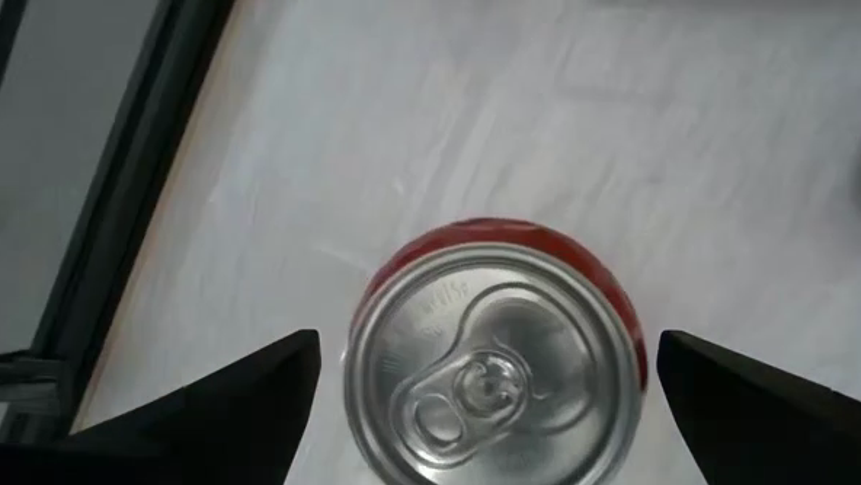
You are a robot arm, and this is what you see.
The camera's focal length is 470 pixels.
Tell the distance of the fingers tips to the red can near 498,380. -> 0.012 m.
